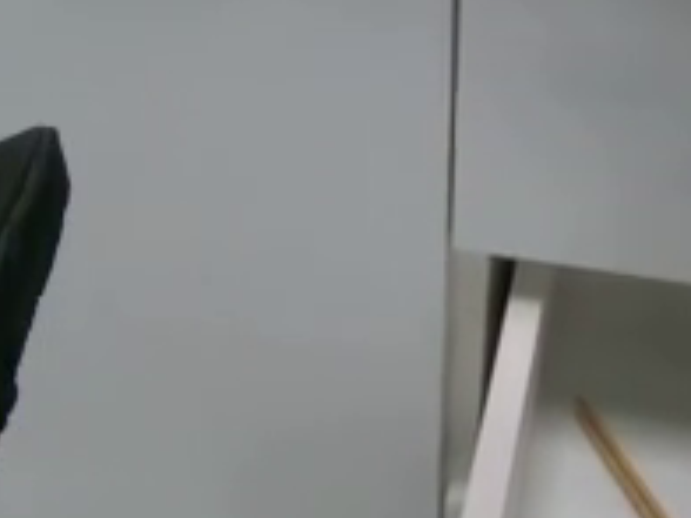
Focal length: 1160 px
farther from viewpoint the point at [435, 424] vs the open drawer located at [488, 466]	The point at [435, 424].
distance from camera to the point at [368, 206]	57 cm.
distance camera to the point at [118, 68]	55 cm.
the point at [227, 241] camera range	61 cm.
Euclidean distance the point at [347, 128] to the open drawer located at [488, 466]	17 cm.
the point at [86, 170] depth from viewpoint	60 cm.
camera-to-point at [202, 103] distance	55 cm.
